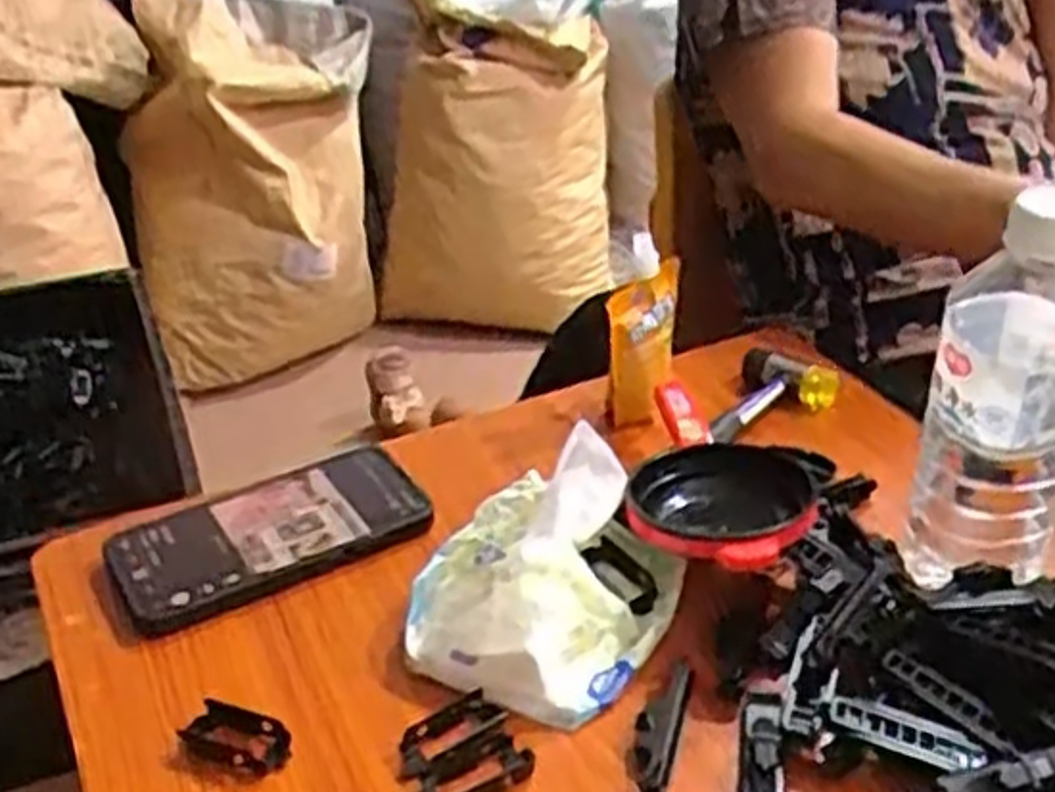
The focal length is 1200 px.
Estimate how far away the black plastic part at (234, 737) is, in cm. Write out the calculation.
Opposite edges: (181, 727), (286, 762)
Actual span parallel to the image plane ≈ 4.9 cm
Apparent span = sqrt((286 - 181)^2 + (762 - 727)^2) = 111 px
Distance = focal length * actual span / apparent span = 1200 * 4.9 / 111 = 53.0 cm
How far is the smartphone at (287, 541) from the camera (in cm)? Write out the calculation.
Opposite edges: (115, 591), (414, 480)
Actual span parallel to the image plane ≈ 17.0 cm
Apparent span = sqrt((414 - 115)^2 + (591 - 480)^2) = 319 px
Distance = focal length * actual span / apparent span = 1200 * 17.0 / 319 = 63.9 cm
